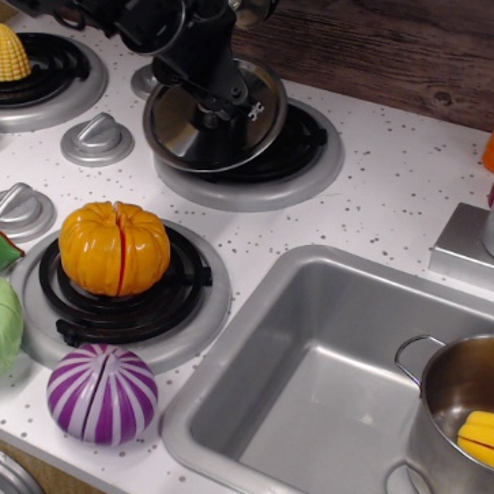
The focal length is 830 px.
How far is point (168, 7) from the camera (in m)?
0.437
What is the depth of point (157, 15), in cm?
43.6
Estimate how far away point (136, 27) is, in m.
0.434
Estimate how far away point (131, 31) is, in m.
0.434
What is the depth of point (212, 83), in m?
0.482
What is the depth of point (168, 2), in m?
0.433
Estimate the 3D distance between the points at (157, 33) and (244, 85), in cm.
5.9
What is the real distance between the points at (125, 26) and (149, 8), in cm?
1.5
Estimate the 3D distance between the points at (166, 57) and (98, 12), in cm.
4.7
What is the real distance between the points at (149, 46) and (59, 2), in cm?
8.9
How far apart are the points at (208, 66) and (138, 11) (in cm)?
7.1
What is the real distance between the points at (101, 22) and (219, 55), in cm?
8.9
